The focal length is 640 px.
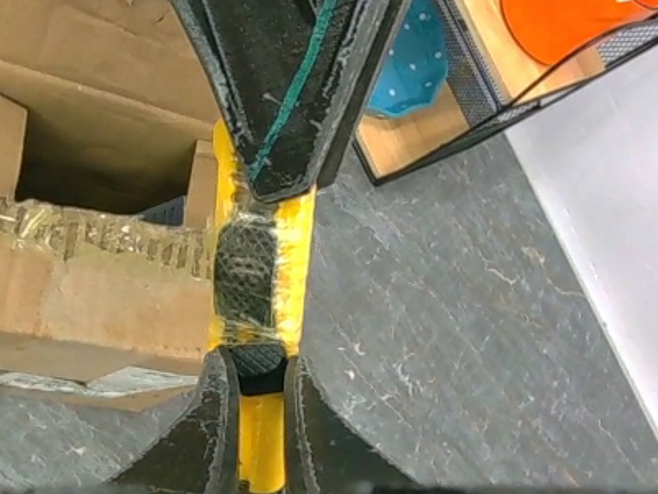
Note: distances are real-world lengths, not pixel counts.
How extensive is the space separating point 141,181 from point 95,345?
11.5 centimetres

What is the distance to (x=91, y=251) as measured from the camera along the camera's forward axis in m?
0.234

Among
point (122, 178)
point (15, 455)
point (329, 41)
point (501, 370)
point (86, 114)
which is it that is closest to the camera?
point (329, 41)

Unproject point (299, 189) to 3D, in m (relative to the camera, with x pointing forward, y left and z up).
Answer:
(0.130, 0.006, 0.012)

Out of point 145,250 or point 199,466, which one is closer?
point 199,466

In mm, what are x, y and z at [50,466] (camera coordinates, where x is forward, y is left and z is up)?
(396, 181, -143)

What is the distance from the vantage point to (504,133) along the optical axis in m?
0.770

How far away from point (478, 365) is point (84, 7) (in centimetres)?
51.8

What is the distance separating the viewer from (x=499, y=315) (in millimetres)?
679

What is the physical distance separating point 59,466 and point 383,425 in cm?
27.3

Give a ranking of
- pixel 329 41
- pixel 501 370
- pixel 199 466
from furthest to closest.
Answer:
1. pixel 501 370
2. pixel 329 41
3. pixel 199 466

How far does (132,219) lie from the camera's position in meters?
0.245

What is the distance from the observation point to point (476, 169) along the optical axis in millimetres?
725

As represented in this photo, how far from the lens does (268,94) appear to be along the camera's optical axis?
12.5 centimetres

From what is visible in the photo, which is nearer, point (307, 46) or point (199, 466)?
point (199, 466)

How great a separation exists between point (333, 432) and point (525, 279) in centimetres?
66.1

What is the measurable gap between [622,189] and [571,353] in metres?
0.188

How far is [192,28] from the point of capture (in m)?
0.123

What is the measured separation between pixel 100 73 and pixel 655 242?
65.8 cm

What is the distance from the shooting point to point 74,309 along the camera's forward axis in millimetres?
225

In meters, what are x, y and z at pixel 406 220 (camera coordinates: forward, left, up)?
(0.642, -0.075, 0.025)

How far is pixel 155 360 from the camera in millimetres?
250

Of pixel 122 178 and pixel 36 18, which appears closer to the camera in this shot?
pixel 36 18
